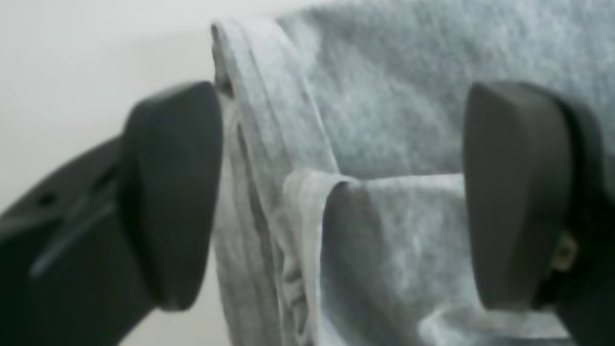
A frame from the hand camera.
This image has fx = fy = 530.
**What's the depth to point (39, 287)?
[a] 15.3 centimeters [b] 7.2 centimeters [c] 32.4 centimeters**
[b] 7.2 centimeters

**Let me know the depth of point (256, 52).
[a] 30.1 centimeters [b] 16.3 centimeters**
[b] 16.3 centimeters

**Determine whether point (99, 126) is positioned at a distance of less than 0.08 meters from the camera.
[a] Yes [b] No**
[b] No

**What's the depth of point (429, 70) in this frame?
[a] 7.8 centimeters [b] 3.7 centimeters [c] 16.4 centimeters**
[c] 16.4 centimeters

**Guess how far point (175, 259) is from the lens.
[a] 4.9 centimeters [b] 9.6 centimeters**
[b] 9.6 centimeters

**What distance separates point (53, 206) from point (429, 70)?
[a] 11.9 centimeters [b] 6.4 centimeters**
[a] 11.9 centimeters

